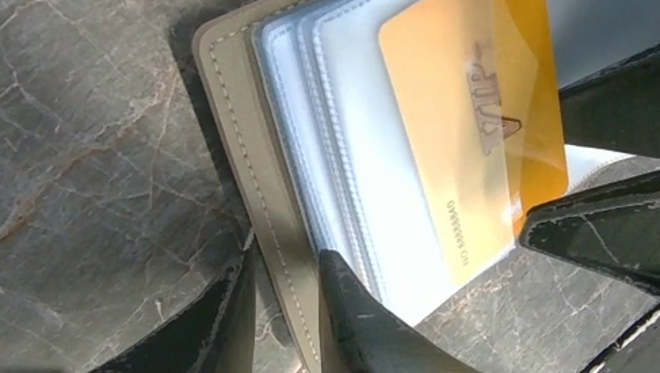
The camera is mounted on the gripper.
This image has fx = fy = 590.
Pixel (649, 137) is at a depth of 0.179 meters.
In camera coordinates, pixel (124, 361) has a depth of 0.079 meters.
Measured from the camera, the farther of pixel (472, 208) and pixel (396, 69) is pixel (472, 208).
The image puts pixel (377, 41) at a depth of 0.136 meters.
